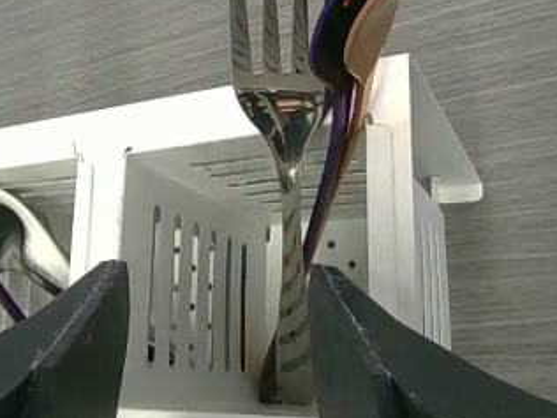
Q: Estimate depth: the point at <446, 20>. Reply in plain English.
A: From where the picture was taken, the point at <446, 20> is about 31.6 centimeters away.
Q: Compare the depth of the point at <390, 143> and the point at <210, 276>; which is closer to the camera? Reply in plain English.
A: In this photo, of the point at <390, 143> and the point at <210, 276>, the one closer to the camera is the point at <390, 143>.
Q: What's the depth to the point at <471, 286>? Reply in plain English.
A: The point at <471, 286> is at a depth of 28.4 centimeters.
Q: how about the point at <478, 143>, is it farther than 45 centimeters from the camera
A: No.
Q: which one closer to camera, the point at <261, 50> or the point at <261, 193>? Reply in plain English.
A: Measured from the camera, the closer of the point at <261, 50> and the point at <261, 193> is the point at <261, 50>.
